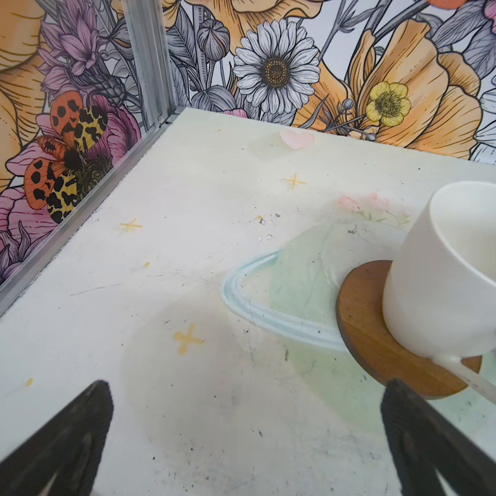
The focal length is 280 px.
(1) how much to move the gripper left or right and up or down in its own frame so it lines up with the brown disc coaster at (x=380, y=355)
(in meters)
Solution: It's 0.102 meters right and 0.080 meters down.
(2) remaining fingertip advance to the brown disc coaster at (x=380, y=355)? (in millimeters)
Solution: Roughly 89 millimeters.
